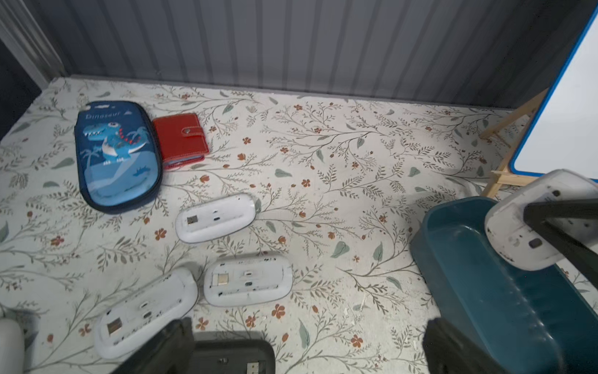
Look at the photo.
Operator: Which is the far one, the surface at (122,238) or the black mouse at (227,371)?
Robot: surface at (122,238)
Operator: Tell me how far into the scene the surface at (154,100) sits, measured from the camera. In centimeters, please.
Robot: 51.2
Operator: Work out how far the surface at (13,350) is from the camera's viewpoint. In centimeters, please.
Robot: 26.0
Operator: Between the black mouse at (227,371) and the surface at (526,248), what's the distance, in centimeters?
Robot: 30.4
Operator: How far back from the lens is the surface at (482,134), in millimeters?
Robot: 549
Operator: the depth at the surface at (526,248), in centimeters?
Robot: 20.1
